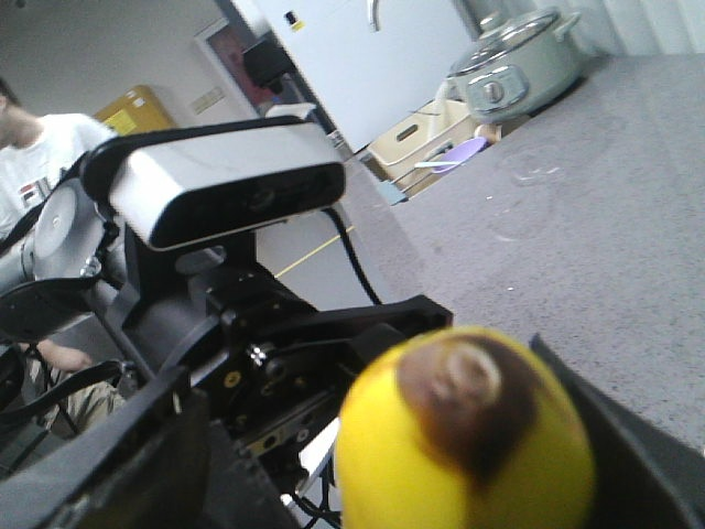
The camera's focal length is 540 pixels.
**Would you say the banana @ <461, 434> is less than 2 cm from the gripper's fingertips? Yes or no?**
No.

